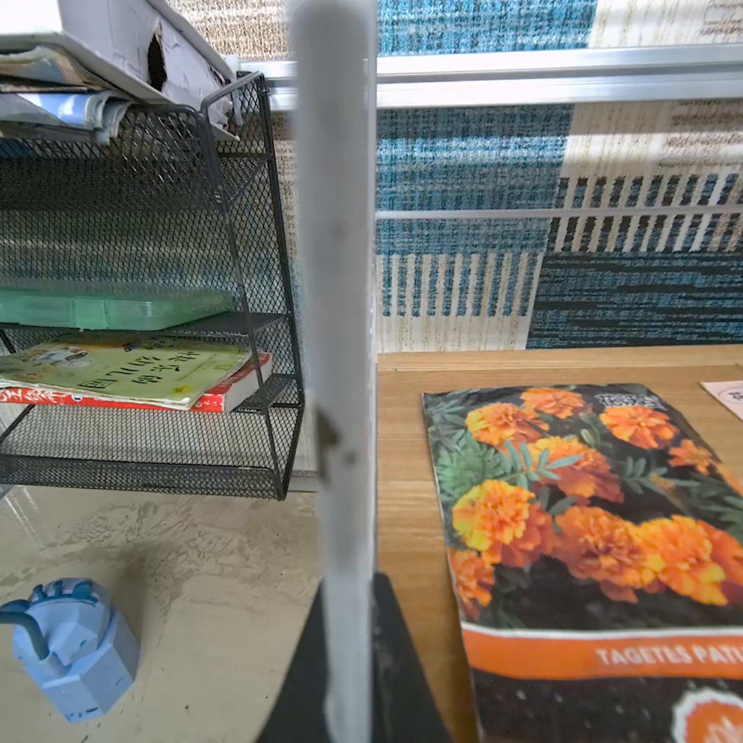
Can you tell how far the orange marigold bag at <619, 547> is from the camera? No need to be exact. approx. 12 cm
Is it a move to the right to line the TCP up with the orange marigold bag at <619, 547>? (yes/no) yes
